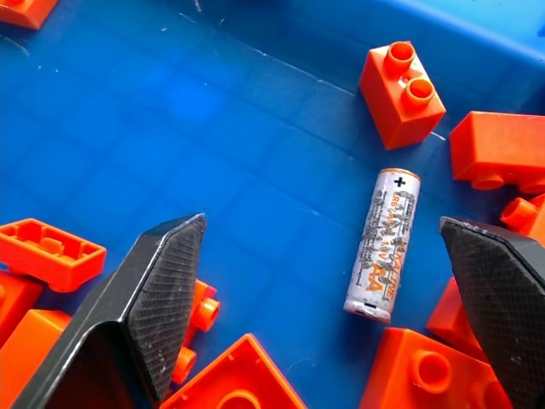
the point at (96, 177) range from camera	0.143 m.
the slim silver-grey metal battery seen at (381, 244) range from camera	0.114 m.
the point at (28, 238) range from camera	0.120 m.
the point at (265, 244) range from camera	0.131 m.
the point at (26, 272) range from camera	0.113 m.
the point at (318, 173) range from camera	0.140 m.
